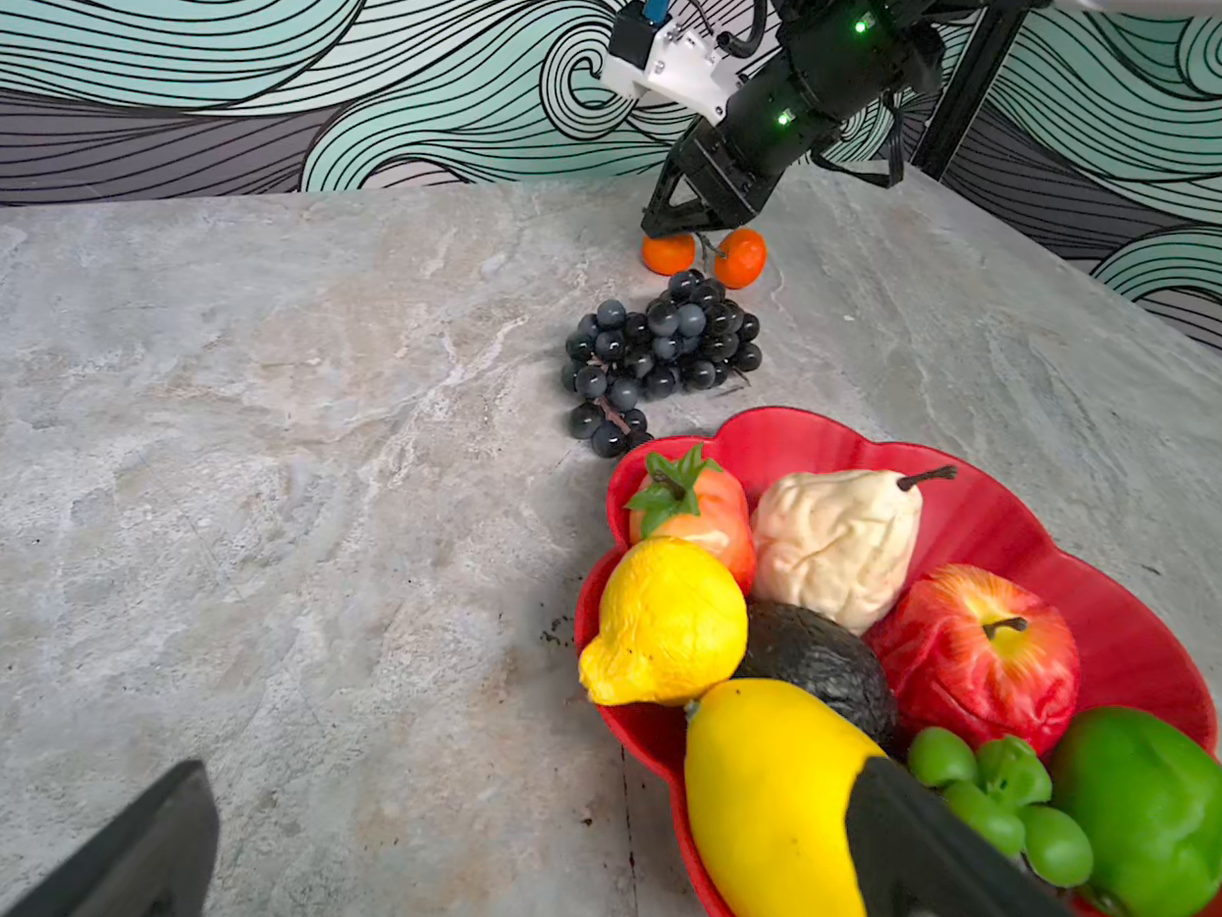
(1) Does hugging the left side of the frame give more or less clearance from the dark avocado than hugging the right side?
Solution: more
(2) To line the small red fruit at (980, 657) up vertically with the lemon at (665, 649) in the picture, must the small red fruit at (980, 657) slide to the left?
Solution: yes
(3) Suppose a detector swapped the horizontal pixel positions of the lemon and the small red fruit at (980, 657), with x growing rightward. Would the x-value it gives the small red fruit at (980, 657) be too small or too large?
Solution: too small
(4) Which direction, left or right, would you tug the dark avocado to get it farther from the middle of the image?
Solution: right
